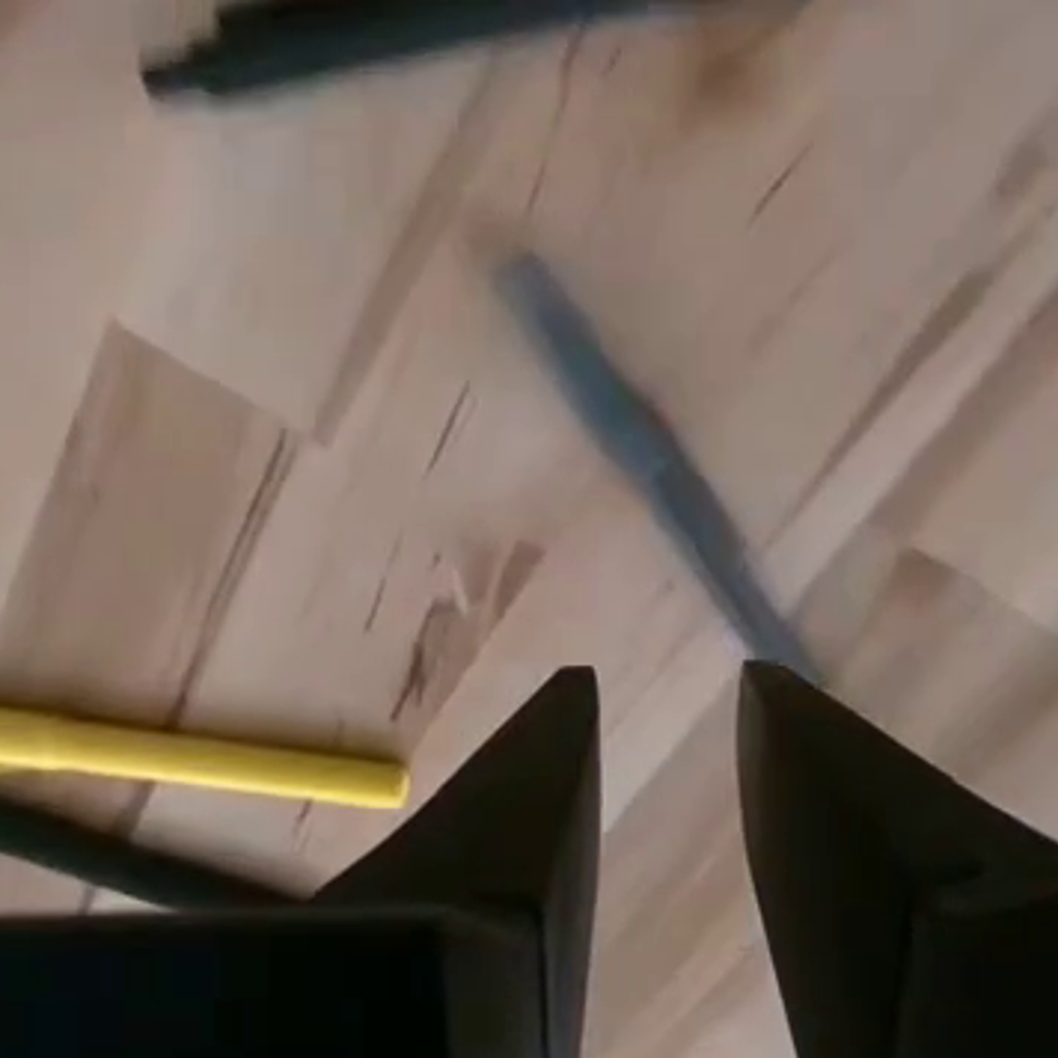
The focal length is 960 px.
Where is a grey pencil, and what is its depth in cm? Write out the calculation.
Pixel: (652, 485)
Endpoints: (507, 260), (806, 675)
Size in the image = sqrt((806 - 507)^2 + (675 - 260)^2) = 511 px
Real size: about 9.5 cm
Depth = focal length * real size / size in the image = 960 * 9.5 / 511 = 17.8 cm
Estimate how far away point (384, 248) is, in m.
0.161
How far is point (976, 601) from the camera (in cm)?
17.6
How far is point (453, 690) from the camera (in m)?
0.195
